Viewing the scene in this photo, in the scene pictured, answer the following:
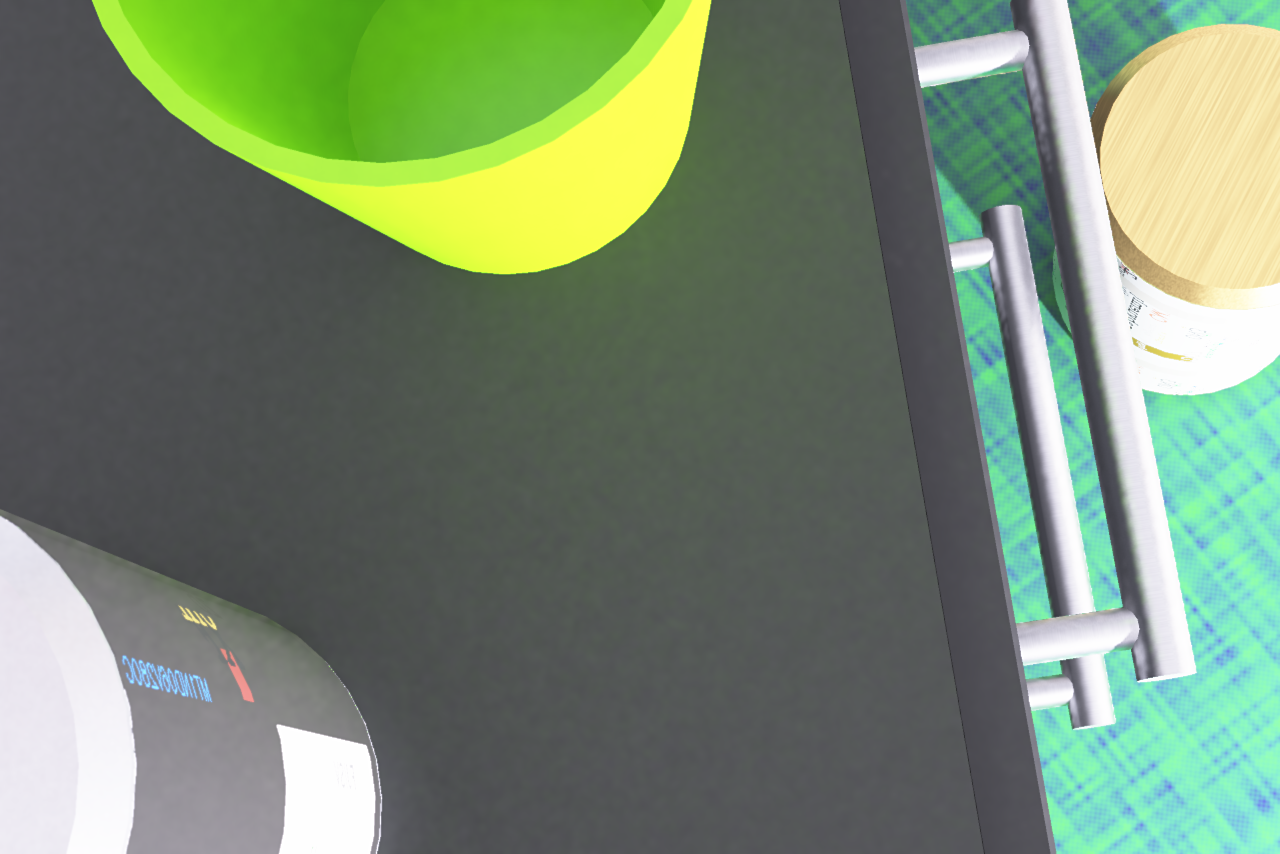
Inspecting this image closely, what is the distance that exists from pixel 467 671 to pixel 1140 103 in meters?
0.286

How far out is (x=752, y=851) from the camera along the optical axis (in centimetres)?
33.2

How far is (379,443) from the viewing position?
1.149ft

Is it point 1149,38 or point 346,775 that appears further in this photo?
point 1149,38

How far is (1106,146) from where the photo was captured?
0.553m

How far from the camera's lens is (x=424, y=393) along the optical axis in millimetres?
351

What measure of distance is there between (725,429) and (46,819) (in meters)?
0.149

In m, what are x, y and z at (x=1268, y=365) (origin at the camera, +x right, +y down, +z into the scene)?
(0.183, -0.018, 0.648)

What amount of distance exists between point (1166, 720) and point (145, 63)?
435 millimetres

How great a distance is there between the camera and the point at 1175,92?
554 mm

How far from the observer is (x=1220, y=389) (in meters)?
0.643

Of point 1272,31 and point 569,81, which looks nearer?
point 569,81

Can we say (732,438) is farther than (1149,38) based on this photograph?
No

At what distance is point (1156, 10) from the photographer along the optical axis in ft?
2.207

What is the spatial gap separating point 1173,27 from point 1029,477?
7.14 inches

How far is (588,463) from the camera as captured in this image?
0.346 m

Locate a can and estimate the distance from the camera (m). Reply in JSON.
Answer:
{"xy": [1195, 205], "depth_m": 0.548}

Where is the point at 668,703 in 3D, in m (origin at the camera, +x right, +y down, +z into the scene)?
(0.004, 0.042, 0.337)
